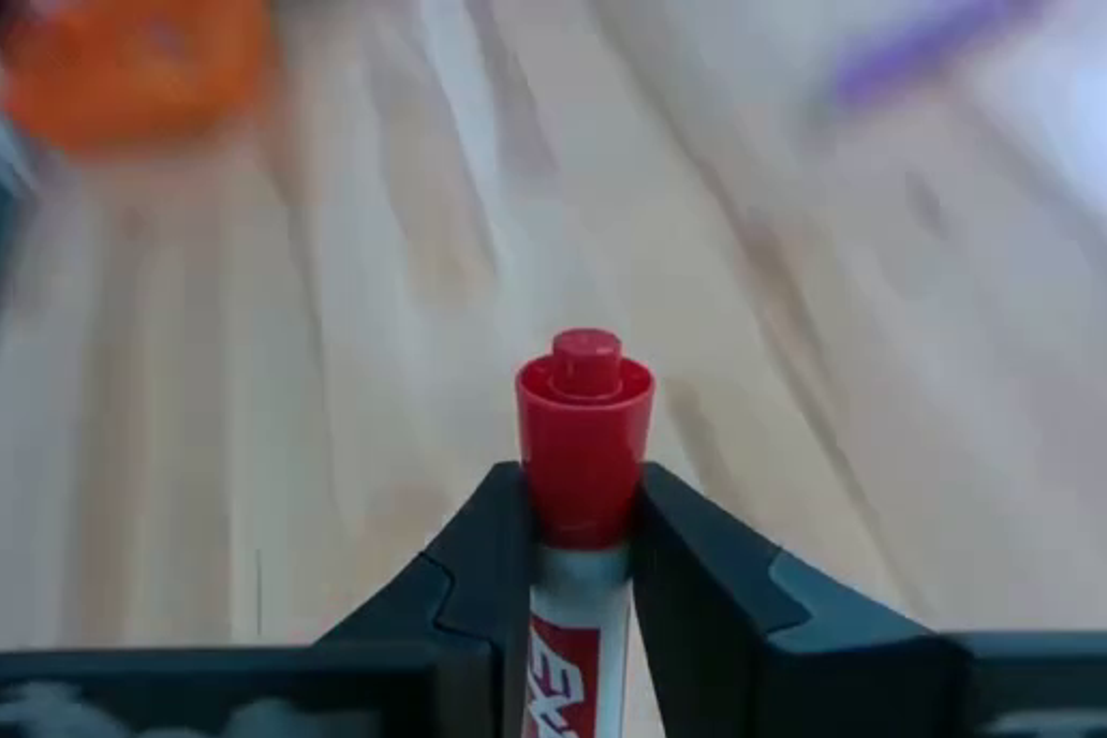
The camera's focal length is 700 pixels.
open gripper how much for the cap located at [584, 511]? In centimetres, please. 1.7 cm
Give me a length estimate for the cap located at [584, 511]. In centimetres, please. 2.9 cm
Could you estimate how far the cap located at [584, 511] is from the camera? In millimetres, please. 93 mm
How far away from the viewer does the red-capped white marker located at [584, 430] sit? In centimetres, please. 8.8 cm
